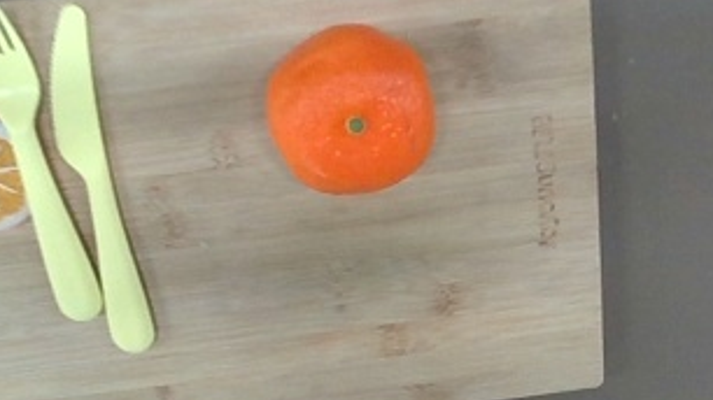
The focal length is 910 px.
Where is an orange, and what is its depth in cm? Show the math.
Pixel: (348, 94)
Edges: (332, 29), (368, 192)
Size in the image = sqrt((368 - 332)^2 + (192 - 29)^2) = 167 px
Physical size ≈ 7.1 cm
Distance from the camera = focal length * physical size / size in the image = 910 * 7.1 / 167 = 38.7 cm
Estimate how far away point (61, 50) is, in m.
0.410
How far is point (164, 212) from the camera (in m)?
0.439
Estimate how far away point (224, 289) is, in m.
0.454
